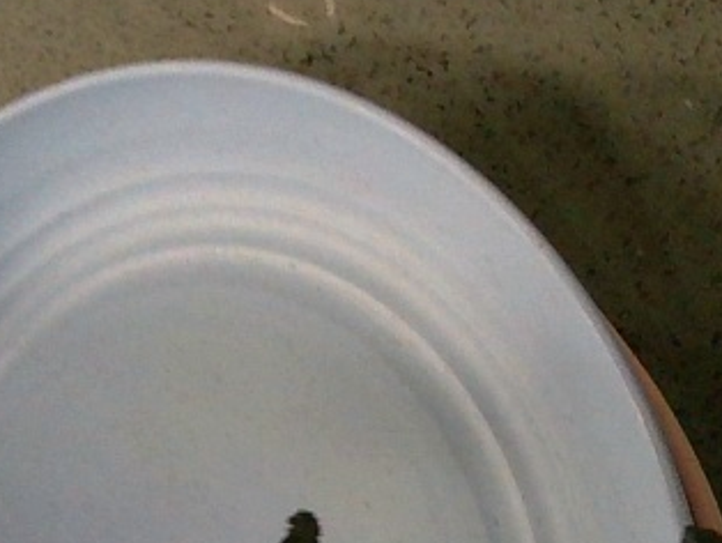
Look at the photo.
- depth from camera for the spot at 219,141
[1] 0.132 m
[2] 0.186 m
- 2
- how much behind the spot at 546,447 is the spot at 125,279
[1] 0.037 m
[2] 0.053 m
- 2
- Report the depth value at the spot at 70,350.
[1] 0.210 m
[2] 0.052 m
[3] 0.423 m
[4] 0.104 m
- 1
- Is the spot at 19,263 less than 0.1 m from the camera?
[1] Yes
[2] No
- 2
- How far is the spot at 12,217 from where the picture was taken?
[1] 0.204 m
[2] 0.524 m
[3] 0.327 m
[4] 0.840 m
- 1
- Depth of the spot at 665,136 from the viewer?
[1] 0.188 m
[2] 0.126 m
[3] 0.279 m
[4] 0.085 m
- 1
